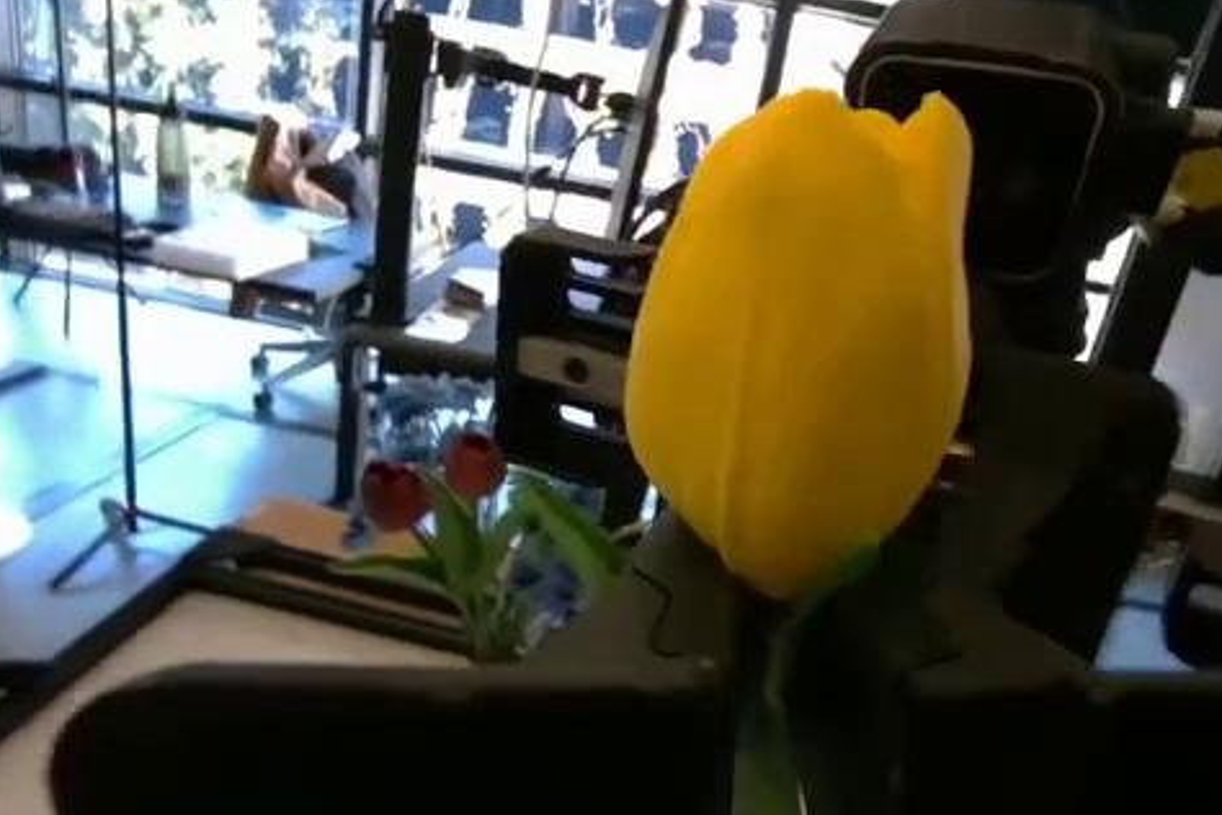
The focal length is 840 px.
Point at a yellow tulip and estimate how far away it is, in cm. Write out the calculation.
Location: (803, 336)
Endpoints: (794, 592), (800, 94)
Span in pixels = sqrt((800 - 794)^2 + (592 - 94)^2) = 498 px
Actual span ≈ 4.7 cm
Distance from the camera = focal length * actual span / span in pixels = 840 * 4.7 / 498 = 7.9 cm
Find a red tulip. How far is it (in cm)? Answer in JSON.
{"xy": [475, 465], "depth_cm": 42.6}
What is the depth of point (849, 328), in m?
0.074
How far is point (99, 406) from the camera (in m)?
2.635
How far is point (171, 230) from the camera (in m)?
1.958
